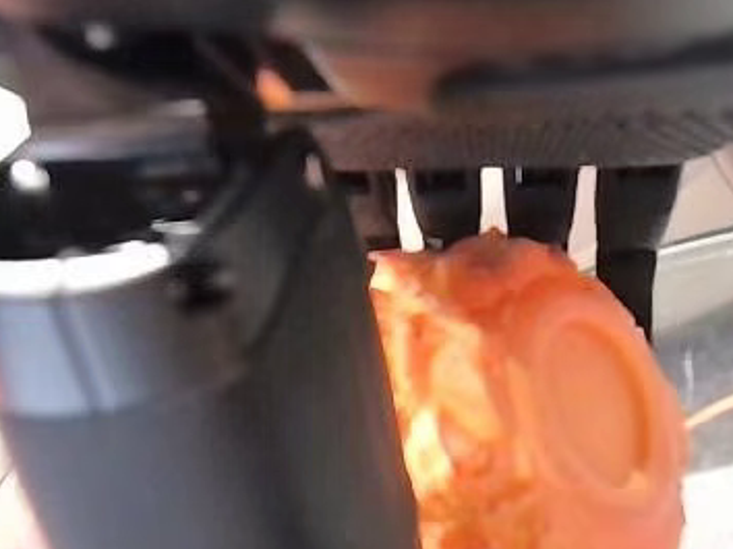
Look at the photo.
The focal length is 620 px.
Estimate the distance from the camera to the surface at (466, 431). Roughly is fine.
Answer:
roughly 4 inches
depth from camera for the surface at (350, 448)
Roughly is fine.
Answer:
roughly 3 inches
How far apart are the surface at (446, 164) and the surface at (446, 539) in real space, point to point? Roughly is fine.
Answer:
roughly 2 inches
Quick one: depth of the surface at (446, 539)? Roughly is fine.
Answer:
roughly 4 inches
Distance from camera to the surface at (611, 355) minus distance to the surface at (19, 434): what is it? Roughly is fine.
Answer:
roughly 2 inches
Find the distance between the surface at (446, 164) and the camera. Roughly is fine.
Answer:
roughly 3 inches
